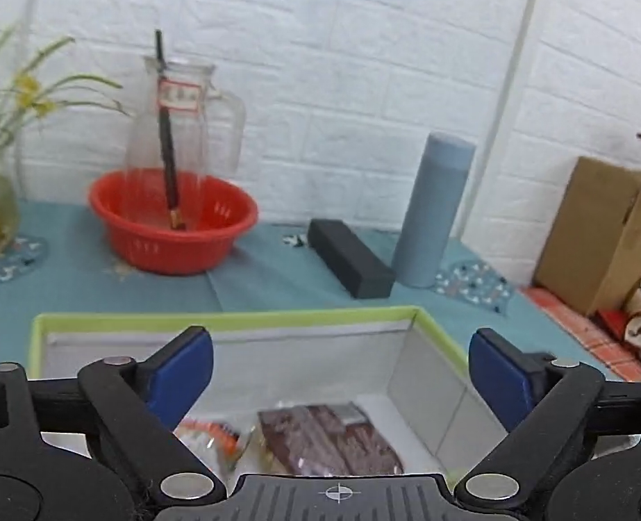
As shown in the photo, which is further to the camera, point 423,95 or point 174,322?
point 423,95

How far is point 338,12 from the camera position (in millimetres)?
600

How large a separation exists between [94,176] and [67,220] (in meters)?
0.07

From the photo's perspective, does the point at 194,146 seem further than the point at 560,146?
No

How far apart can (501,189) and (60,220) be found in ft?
2.21

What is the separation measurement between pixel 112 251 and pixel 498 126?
0.59 meters

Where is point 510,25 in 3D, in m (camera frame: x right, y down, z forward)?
(0.284, -0.349, 0.680)

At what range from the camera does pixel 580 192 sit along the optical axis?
0.85m

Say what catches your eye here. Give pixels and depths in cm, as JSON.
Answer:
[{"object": "green-rimmed box", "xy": [224, 322], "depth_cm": 33.8}]

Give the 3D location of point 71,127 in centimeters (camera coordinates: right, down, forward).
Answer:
(-30.7, -15.6, 56.6)

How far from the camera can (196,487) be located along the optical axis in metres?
0.06

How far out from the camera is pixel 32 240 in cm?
51.5

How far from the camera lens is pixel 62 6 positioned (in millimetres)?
490

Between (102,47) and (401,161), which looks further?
(401,161)

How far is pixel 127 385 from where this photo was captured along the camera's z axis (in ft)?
0.29

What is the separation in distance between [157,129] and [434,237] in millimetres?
342

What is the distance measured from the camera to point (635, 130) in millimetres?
871

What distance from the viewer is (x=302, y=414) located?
0.35m
